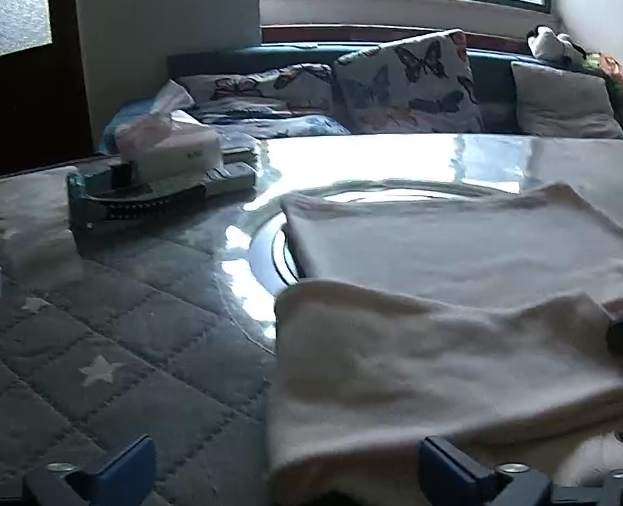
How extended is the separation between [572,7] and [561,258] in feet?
10.66

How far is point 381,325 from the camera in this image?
218 millimetres

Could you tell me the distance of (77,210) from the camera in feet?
1.27

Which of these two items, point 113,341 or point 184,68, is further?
point 184,68

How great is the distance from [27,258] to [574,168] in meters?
0.61

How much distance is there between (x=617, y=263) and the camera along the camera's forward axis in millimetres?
336

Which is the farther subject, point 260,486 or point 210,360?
point 210,360

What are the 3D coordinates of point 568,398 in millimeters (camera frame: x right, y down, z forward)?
(108, 57, 186)

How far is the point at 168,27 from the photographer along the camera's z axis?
1943mm

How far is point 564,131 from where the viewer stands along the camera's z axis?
208.6 centimetres

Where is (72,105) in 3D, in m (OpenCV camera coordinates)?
(-1.067, -0.701, 2.063)

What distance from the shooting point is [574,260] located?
0.35m

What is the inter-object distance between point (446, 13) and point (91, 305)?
9.782ft

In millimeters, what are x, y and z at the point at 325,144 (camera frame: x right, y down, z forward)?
(18, -136, 626)

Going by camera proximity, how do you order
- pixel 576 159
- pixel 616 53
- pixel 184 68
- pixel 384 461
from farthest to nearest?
pixel 616 53 > pixel 184 68 > pixel 576 159 > pixel 384 461

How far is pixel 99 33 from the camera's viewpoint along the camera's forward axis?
1874mm

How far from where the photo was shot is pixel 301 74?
196.0 cm

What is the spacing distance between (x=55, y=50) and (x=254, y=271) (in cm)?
224.6

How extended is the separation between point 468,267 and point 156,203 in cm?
25.4

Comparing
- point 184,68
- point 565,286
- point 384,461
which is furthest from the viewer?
point 184,68

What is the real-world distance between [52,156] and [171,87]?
1.99m

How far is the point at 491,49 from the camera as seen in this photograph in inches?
101.30

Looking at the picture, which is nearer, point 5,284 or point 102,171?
point 5,284
